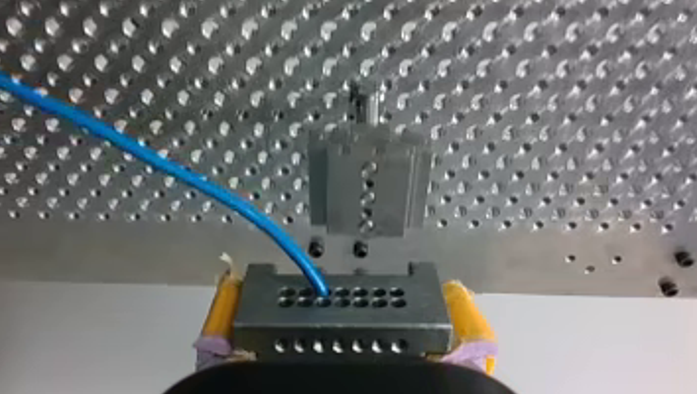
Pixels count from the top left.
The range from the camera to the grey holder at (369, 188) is 21.6 centimeters.
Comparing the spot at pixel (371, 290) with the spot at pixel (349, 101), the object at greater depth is the spot at pixel (349, 101).
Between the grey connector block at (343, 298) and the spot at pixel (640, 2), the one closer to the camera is the grey connector block at (343, 298).
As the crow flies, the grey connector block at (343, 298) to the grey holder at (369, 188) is 10.1 centimeters.
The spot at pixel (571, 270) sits 40.6 centimeters from the camera.
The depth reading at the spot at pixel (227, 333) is 11.3 centimeters.
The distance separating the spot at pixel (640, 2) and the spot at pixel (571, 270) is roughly 18.6 centimeters.
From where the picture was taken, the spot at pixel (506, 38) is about 29.9 centimeters away.
